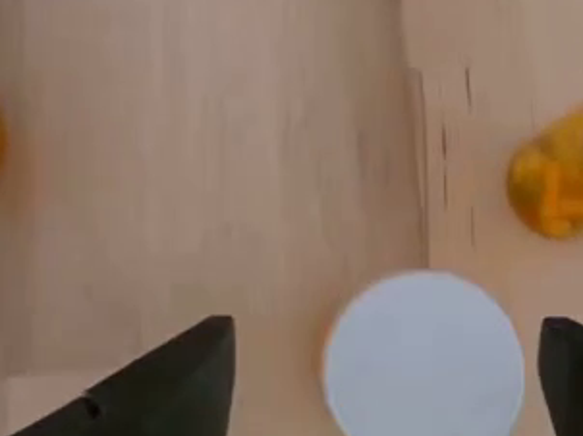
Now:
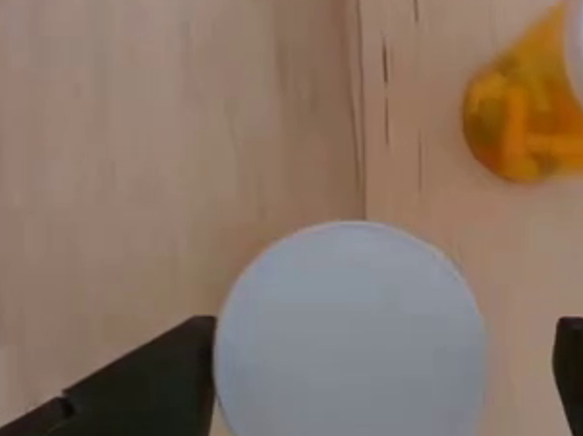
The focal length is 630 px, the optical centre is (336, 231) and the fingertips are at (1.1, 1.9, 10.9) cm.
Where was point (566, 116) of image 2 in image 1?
out of view
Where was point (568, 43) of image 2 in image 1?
out of view
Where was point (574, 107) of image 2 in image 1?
out of view
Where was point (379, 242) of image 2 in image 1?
[437, 283]
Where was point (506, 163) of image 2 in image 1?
[544, 222]
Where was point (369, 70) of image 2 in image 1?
[431, 146]
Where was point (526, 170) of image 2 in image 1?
[560, 228]
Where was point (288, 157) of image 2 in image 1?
[365, 215]
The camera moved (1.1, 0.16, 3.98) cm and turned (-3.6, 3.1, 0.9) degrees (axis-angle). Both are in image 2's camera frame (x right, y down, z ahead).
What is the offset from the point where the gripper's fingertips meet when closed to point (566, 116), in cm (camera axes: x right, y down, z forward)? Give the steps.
Same point in image 1: out of view, so can't triangulate
Depth by eye ≈ 12.6 cm
Right of the camera = (x - centre x) * depth / focal length = (566 - 336) * 12.6 / 630 = 4.6 cm
Down from the camera = (y - centre y) * depth / focal length = (116 - 231) * 12.6 / 630 = -2.3 cm
Offset = (right, down, depth) - fingertips = (4.6, -2.3, 12.6) - (1.1, 1.9, 10.9) = (3.5, -4.2, 1.7) cm
Would the fingertips close on that exact spot? no
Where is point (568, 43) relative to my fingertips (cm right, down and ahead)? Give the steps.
Same point in image 1: out of view, so can't triangulate
Depth by eye ≈ 11.4 cm
Right of the camera = (x - centre x) * depth / focal length = (568 - 336) * 11.4 / 630 = 4.2 cm
Down from the camera = (y - centre y) * depth / focal length = (43 - 231) * 11.4 / 630 = -3.4 cm
Offset = (right, down, depth) - fingertips = (4.2, -3.4, 11.4) - (1.1, 1.9, 10.9) = (3.1, -5.3, 0.5) cm
Would the fingertips close on that exact spot? no
